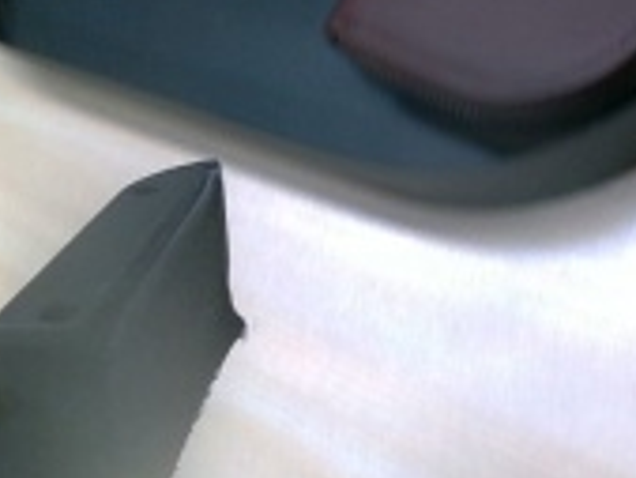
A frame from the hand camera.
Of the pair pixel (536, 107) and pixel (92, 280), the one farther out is pixel (536, 107).
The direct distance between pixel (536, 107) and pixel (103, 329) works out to 0.120 m.
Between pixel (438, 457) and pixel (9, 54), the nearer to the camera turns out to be pixel (438, 457).
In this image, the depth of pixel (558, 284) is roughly 0.179 m.
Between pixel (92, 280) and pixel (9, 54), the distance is 0.257 m.
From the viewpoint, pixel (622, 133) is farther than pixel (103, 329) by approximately 0.088 m.
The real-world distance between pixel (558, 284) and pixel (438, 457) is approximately 0.046 m.
